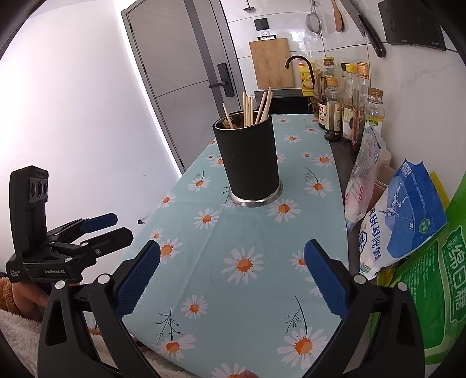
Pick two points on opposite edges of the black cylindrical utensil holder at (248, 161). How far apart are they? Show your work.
Real size ≈ 9.9 cm
Edge pixels: (223, 164), (276, 156)
Size in pixels = √((276 − 223)² + (164 − 156)²) = 54 px
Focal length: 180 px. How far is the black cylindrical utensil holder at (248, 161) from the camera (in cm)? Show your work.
Distance = focal length × real size / size in pixels = 180 × 9.9 / 54 = 33.0 cm
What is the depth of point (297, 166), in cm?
42.3
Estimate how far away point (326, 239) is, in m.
0.257
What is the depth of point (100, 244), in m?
0.119
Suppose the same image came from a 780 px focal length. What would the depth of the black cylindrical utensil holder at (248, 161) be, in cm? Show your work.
Distance = focal length × real size / size in pixels = 780 × 9.9 / 54 = 143.0 cm
